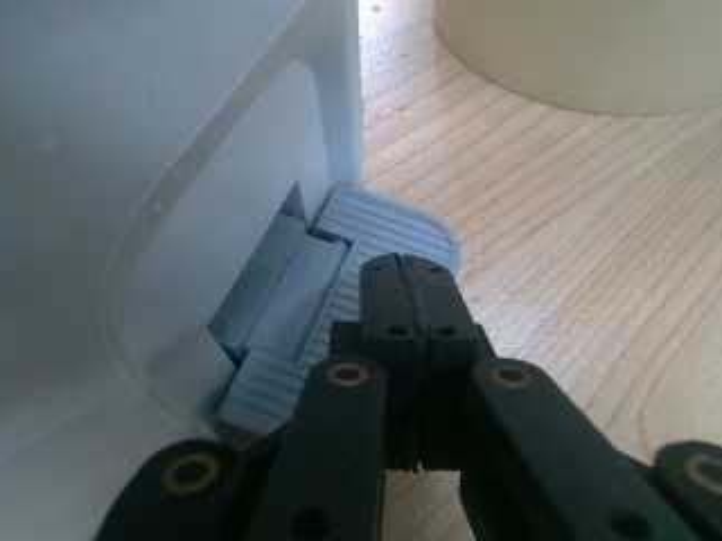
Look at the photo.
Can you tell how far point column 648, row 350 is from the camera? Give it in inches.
4.7 inches
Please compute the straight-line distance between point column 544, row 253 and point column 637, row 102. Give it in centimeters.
6.3 centimeters
